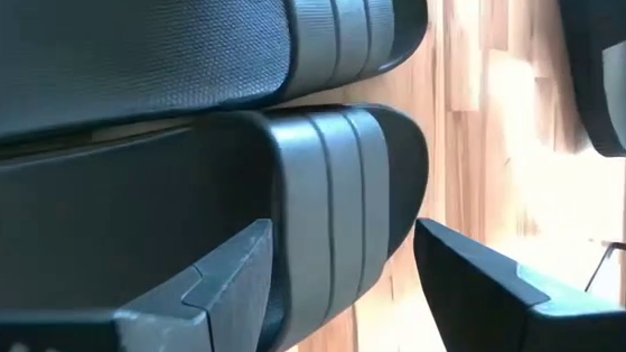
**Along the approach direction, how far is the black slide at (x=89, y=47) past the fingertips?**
About 2.9 centimeters.

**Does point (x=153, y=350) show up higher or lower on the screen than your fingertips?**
Lower.

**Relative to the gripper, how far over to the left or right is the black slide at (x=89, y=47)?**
Left by 8.4 centimeters.

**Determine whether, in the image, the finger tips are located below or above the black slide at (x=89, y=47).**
Below.

